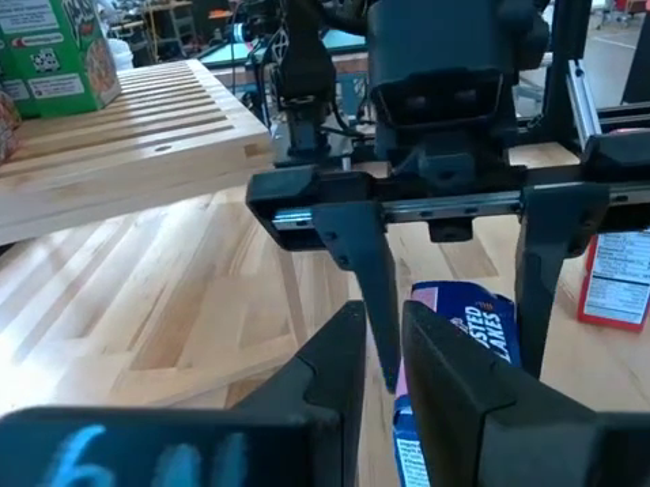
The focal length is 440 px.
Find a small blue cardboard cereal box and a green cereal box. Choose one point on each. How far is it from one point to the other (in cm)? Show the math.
Small blue cardboard cereal box: at (476, 309), depth: about 16.2 cm
Green cereal box: at (53, 37), depth: about 30.5 cm
Gap across the image: about 30.5 cm
Depth gap = 30.5 - 16.2 = 14.3 cm
Straight-line distance = sqrt(gap across the image^2 + depth gap^2) = sqrt(30.5^2 + 14.3^2) = 33.7 cm
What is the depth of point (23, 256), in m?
0.50
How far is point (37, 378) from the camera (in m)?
0.33
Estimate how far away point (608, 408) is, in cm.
25.9
